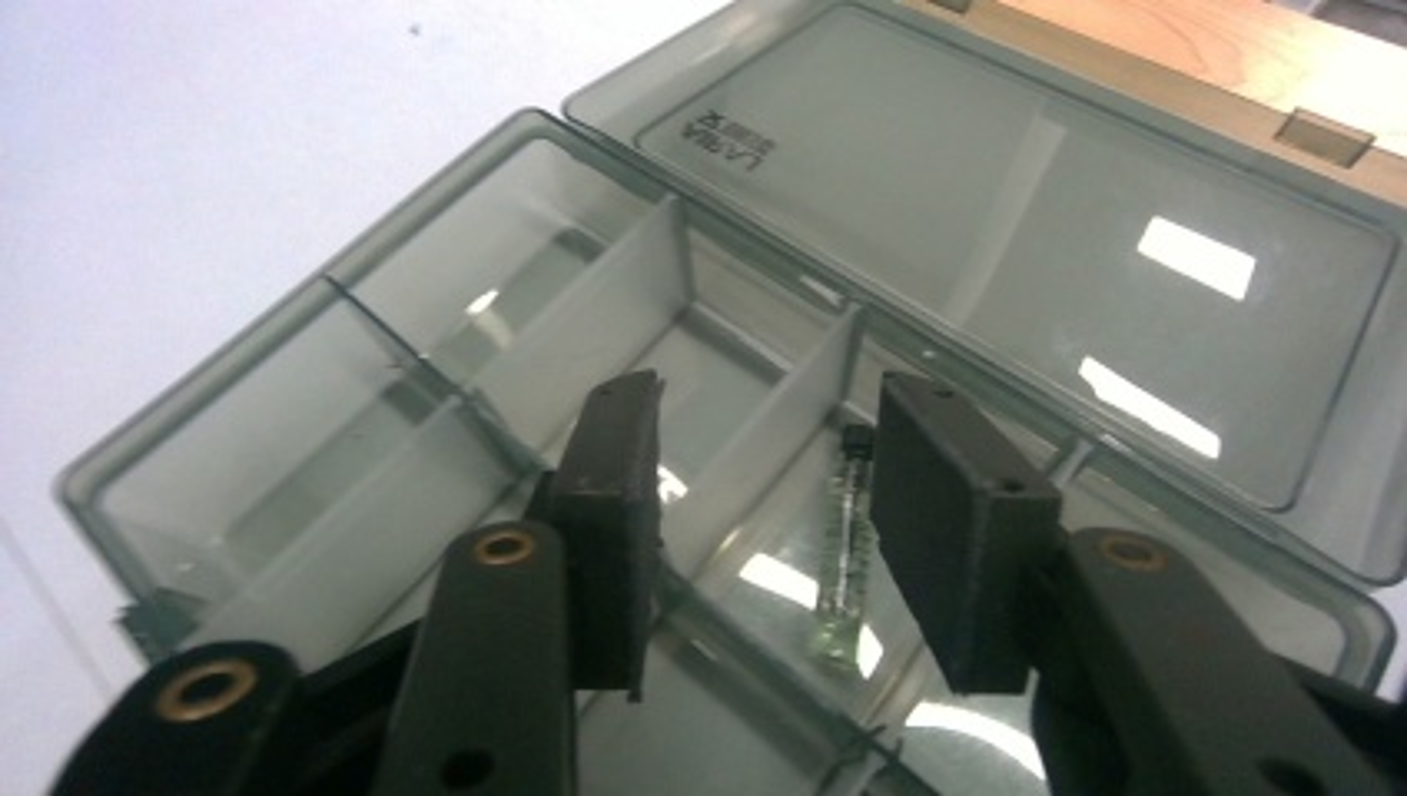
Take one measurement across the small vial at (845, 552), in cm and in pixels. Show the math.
True size ≈ 5.2 cm
Endpoints: (831, 666), (861, 425)
Apparent size = sqrt((861 - 831)^2 + (666 - 425)^2) = 243 px
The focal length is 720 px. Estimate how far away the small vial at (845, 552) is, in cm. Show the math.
Depth = focal length * true size / apparent size = 720 * 5.2 / 243 = 15.4 cm
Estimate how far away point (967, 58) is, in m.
0.229
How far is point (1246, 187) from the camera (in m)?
0.197
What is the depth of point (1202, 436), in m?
0.165
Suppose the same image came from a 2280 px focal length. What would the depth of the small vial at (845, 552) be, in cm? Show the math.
Depth = focal length * true size / apparent size = 2280 * 5.2 / 243 = 48.8 cm
